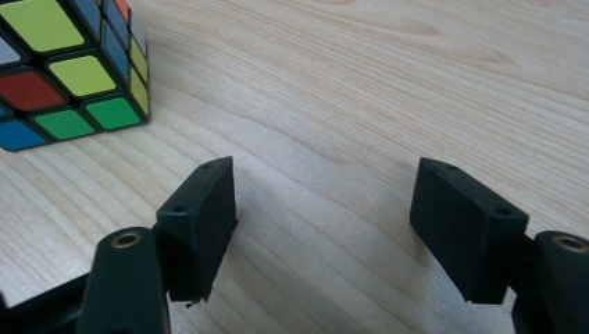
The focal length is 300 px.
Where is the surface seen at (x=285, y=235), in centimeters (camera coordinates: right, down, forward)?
(-0.3, 2.3, 10.3)

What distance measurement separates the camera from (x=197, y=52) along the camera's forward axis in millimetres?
148

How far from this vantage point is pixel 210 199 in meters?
0.072

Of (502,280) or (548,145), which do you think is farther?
(548,145)

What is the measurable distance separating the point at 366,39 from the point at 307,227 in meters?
0.102

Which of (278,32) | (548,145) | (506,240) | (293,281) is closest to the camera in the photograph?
(506,240)

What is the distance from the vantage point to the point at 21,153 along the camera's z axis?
12.0 centimetres

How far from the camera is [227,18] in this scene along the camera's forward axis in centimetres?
16.0

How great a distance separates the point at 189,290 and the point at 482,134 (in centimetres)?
12.2

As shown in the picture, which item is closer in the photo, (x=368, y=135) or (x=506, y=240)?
(x=506, y=240)

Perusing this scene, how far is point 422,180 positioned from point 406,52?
0.087m

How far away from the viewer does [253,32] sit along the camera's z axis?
154 millimetres

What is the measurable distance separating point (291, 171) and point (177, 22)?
0.109 meters

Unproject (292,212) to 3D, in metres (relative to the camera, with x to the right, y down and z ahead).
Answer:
(0.000, 0.016, 0.107)

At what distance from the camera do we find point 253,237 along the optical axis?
10.3cm

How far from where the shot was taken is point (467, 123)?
4.94 inches

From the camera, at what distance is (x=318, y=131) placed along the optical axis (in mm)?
124

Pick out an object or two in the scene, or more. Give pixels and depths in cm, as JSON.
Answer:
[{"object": "puzzle cube", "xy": [63, 68], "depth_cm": 9.5}]
